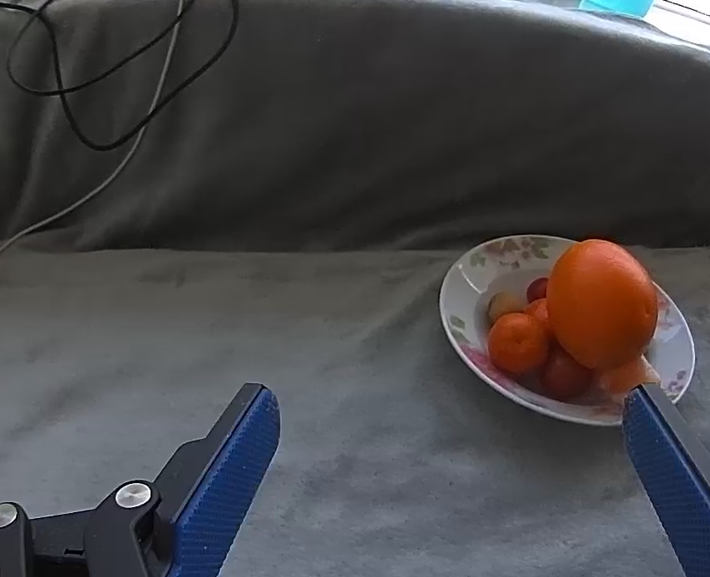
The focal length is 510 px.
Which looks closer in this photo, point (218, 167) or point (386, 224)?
point (218, 167)

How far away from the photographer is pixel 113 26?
0.999 ft

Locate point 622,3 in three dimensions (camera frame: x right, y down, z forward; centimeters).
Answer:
(37.0, -41.2, 57.7)

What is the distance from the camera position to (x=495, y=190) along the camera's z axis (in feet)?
1.356

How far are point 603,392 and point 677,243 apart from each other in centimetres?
28.2

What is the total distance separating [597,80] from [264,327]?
31.7cm

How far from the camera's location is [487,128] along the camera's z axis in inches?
14.83

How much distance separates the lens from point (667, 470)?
0.081m

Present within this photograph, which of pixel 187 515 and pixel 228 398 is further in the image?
pixel 228 398

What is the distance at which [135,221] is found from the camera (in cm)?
39.4

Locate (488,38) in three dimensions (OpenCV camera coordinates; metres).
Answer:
(0.092, -0.183, 0.332)

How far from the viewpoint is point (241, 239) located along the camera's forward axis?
41.4 cm

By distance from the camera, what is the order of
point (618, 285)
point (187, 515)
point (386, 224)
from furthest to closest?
1. point (386, 224)
2. point (618, 285)
3. point (187, 515)

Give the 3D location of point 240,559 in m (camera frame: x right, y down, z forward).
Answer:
(-0.059, 0.128, 0.215)

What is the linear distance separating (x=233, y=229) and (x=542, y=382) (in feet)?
0.869

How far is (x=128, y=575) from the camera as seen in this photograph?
0.203ft

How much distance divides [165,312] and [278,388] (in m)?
0.102

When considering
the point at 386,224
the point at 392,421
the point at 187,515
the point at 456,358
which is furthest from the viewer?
the point at 386,224

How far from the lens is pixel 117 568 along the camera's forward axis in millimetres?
63

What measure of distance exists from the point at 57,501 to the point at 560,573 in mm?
258

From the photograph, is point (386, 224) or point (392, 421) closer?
point (392, 421)

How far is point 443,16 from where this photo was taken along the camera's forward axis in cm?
32.1

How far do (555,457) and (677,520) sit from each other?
0.203 metres
